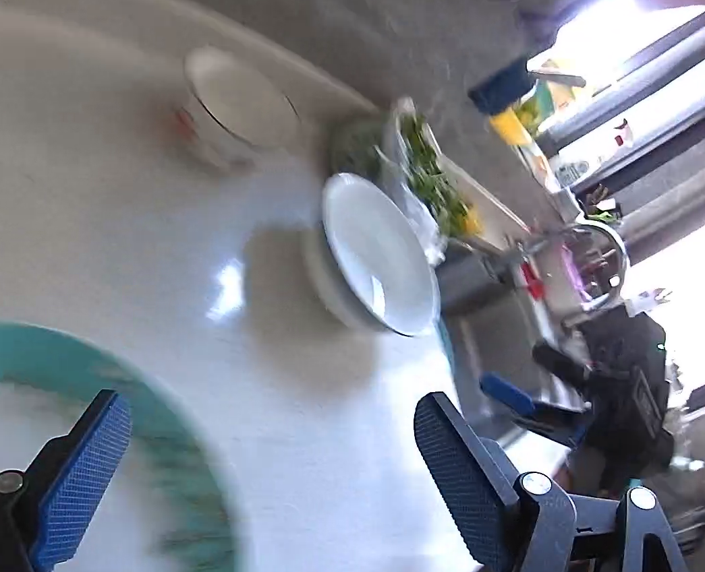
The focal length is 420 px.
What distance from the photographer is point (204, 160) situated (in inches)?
12.66

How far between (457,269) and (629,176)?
914 mm

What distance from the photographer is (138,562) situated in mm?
161

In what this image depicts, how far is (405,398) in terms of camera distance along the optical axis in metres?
0.415

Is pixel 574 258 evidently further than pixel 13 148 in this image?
Yes

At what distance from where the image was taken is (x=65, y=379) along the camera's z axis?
0.166 meters

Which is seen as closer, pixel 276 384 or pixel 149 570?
pixel 149 570

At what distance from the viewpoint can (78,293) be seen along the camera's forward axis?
203mm

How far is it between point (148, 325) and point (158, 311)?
14 mm

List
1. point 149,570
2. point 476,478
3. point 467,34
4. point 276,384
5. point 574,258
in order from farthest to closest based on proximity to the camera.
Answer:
point 574,258, point 467,34, point 276,384, point 149,570, point 476,478

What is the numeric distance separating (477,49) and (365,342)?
382 mm

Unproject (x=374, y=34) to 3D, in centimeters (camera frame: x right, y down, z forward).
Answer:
(3.4, -27.3, 39.8)

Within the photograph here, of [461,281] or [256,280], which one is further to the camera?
[461,281]

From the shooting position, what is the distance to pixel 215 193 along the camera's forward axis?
32.1 cm

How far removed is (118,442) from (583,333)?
1.443 m

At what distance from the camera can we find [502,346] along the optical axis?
44.88 inches

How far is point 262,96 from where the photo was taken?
1.144 feet

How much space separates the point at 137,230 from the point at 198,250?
0.162ft

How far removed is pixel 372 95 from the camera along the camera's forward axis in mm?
490

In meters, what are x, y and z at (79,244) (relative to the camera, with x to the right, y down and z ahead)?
(-0.164, -0.026, 0.215)

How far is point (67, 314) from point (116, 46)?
0.262 m

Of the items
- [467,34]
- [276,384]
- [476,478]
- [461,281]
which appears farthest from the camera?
[461,281]

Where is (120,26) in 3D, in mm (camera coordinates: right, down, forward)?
(-195, -238, 280)
